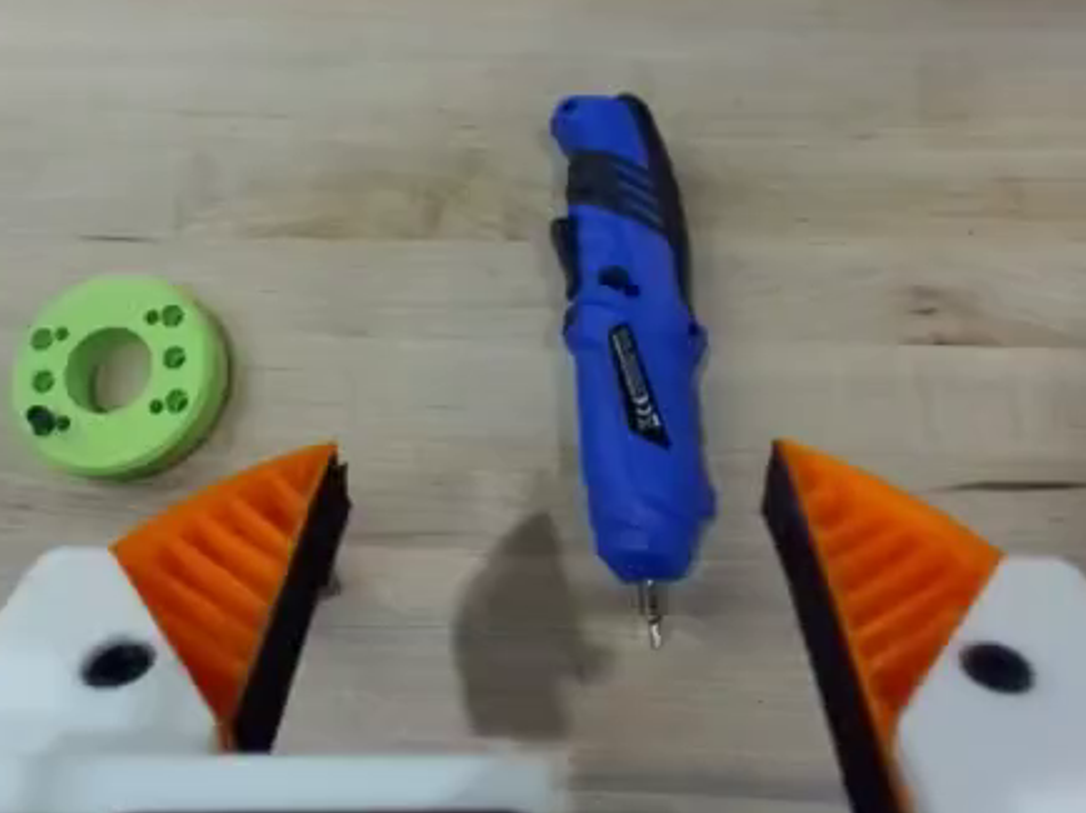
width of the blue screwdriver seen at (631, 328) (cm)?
4.8 cm.
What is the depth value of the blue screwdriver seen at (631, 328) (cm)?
35.3 cm.
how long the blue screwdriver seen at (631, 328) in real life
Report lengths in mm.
203 mm.
